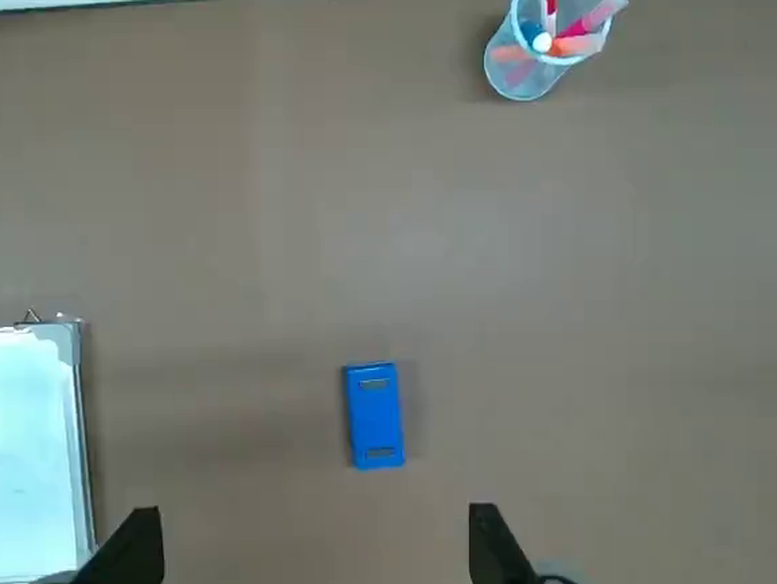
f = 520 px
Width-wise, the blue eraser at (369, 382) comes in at 0.05 m.
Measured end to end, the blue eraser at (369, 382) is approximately 0.11 m.
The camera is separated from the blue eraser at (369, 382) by 0.53 m.
